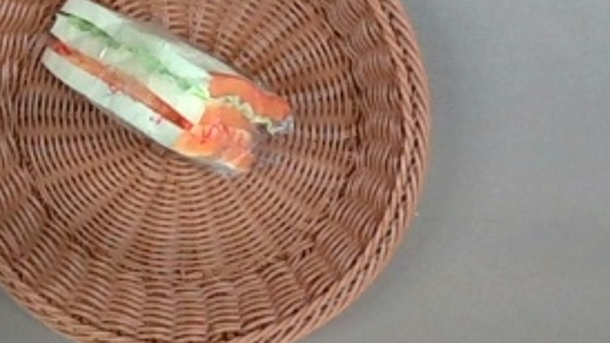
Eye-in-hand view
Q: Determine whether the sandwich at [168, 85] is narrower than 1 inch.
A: No.
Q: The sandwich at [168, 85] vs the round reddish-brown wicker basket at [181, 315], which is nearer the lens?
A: The sandwich.
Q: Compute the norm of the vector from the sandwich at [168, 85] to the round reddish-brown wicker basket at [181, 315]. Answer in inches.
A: 7.0 inches.
